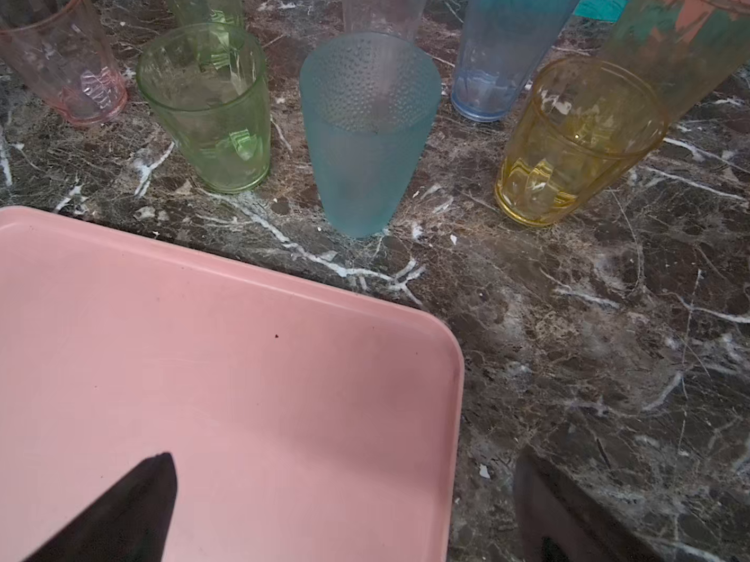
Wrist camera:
Q1. Would tapping the tray at (82, 347) from the left move it closer to the middle of the image?
A1. yes

Q2. Suppose the image were accidentally flipped horizontally. Would the frosted teal tumbler at (362, 166) then show up to the left or right of the tall amber tumbler at (608, 111)?
A2. right

Q3. Left or right: which direction should I push the tray at (82, 347) to widen its gap from the photo's centre line?
A3. left

Q4. Which should a helper touch first if told to work through the objects from left to right in this photo, the tall amber tumbler at (608, 111) or the frosted teal tumbler at (362, 166)?
A4. the frosted teal tumbler

